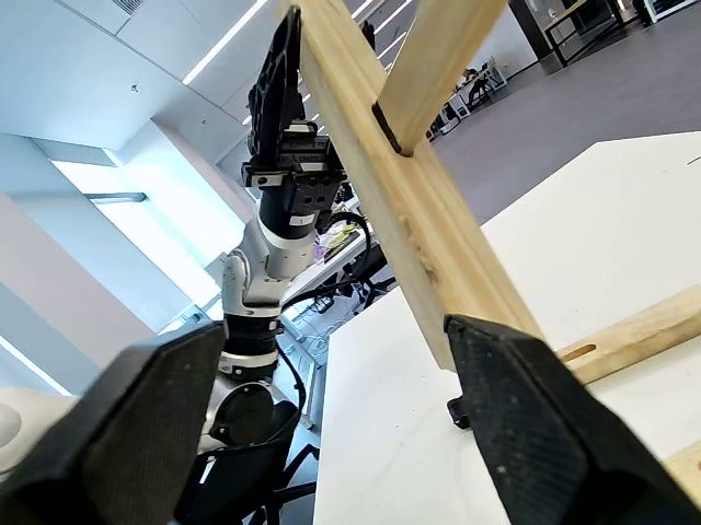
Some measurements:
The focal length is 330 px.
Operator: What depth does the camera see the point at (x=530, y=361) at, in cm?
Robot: 6.4 centimetres.
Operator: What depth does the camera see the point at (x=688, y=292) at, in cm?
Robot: 26.2 centimetres.
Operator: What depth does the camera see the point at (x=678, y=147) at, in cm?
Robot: 45.7 centimetres.
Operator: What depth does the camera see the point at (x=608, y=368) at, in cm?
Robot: 27.1 centimetres.
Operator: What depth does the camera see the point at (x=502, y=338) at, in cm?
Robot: 7.0 centimetres.
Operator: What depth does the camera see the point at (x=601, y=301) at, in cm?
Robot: 35.1 centimetres.
